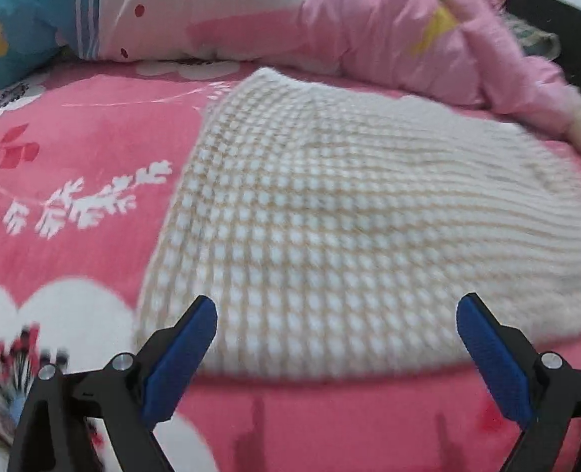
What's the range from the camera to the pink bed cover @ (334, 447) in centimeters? around 14.2 cm
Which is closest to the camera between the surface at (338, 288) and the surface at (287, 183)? the surface at (338, 288)
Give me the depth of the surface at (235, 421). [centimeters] around 14.7 cm
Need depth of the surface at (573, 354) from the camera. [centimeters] around 16.9 cm
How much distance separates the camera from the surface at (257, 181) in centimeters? around 21.5 cm
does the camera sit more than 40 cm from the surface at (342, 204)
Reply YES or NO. NO
